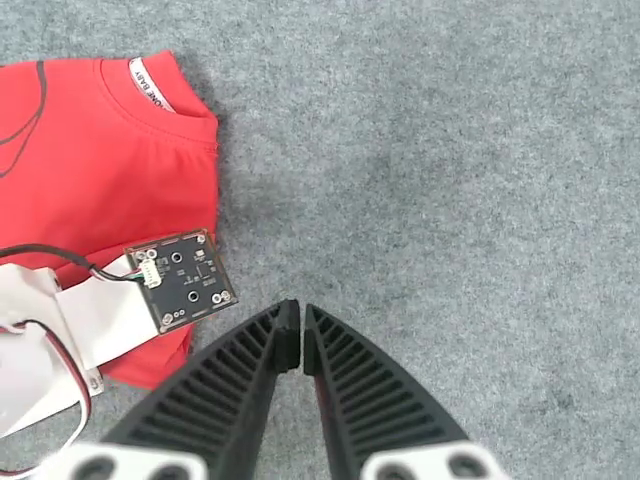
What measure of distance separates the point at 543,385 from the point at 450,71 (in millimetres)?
244

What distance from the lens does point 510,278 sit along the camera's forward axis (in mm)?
337

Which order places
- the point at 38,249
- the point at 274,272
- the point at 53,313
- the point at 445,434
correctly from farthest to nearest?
the point at 274,272 → the point at 38,249 → the point at 53,313 → the point at 445,434

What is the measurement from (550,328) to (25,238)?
0.358 meters

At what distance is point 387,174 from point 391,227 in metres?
0.039

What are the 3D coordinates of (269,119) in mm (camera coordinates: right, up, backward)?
(-42, 84, -312)

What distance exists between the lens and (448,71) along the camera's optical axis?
0.344 metres

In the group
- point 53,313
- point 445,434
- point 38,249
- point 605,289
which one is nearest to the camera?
point 445,434

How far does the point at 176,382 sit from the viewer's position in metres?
0.093

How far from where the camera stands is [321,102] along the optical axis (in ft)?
1.053

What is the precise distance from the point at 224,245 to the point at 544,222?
240mm

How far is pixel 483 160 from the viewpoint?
1.121 feet

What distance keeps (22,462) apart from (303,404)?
0.170 meters

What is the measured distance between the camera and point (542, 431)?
0.330 m

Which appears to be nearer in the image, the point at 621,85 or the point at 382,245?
the point at 382,245

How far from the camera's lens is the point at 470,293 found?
1.081 feet

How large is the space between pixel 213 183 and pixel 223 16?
4.80 inches

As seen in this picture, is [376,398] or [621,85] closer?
[376,398]

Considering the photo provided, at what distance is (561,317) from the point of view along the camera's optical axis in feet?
1.121

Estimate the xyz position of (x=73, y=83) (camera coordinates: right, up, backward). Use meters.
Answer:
(-0.155, 0.095, -0.273)

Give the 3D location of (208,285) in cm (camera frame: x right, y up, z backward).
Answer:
(-5.4, -2.0, -20.2)

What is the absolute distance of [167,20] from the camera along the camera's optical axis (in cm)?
30.6

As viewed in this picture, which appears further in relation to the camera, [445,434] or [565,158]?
[565,158]
